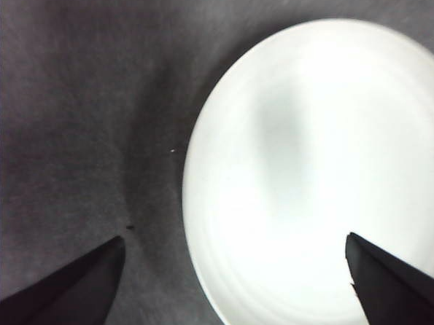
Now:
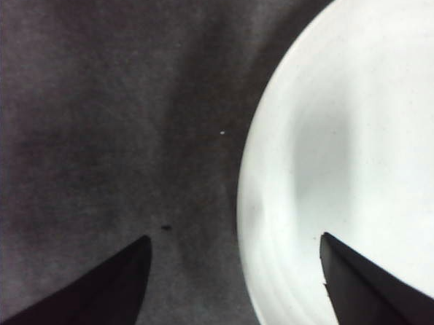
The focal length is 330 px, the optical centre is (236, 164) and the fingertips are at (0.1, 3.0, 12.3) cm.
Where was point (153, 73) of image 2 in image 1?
[116, 108]
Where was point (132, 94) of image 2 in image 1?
[100, 124]
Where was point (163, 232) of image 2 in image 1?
[128, 231]
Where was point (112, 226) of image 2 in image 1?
[86, 228]
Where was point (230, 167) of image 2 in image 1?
[179, 178]
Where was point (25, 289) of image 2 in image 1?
[14, 283]
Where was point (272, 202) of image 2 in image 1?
[213, 204]
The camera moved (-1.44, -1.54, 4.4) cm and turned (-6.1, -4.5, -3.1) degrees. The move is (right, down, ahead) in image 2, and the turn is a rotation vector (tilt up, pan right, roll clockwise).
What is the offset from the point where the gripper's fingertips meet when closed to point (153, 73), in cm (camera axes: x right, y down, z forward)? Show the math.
Same point in image 1: (116, 108)
Lens distortion: small
Without the rotation = (116, 108) rotated by (6.1, 4.5, 3.1) degrees = (146, 67)
Disparity in x = 146 - 153 = -7 px, too small to triangulate
Depth ~ 13.8 cm
Right of the camera = (x - centre x) * depth / focal length = (153 - 236) * 13.8 / 330 = -3.5 cm
Down from the camera = (y - centre y) * depth / focal length = (73 - 164) * 13.8 / 330 = -3.8 cm
From the fingertips = (right, down, depth) - fingertips = (-3.5, -3.8, 13.8) - (0.1, 3.0, 12.3) = (-3.6, -6.8, 1.5) cm
Would the fingertips close on that exact spot? no
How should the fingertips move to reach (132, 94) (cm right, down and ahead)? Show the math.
Same point in image 1: (100, 124)
Lens distortion: small
Without the rotation = (100, 124) rotated by (6.1, 4.5, 3.1) degrees = (130, 83)
Disparity in y = 83 - 94 = -11 px
Pixels from centre = 83 - 164 = -81 px
Depth = (focal length * move down - pixels from centre * move ahead) / disparity = (330 * (-1.54) - (-81) * 4.4) / (-11) = (-508.2 - (-356.4)) / (-11) = -151.8 / (-11) = 13.8 cm
Right of the camera = (x - centre x) * depth / focal length = (132 - 236) * 13.8 / 330 = -4.3 cm
Down from the camera = (y - centre y) * depth / focal length = (94 - 164) * 13.8 / 330 = -2.9 cm
From the fingertips = (right, down, depth) - fingertips = (-4.3, -2.9, 13.8) - (0.1, 3.0, 12.3) = (-4.4, -5.9, 1.5) cm
Would the fingertips close on that exact spot? no
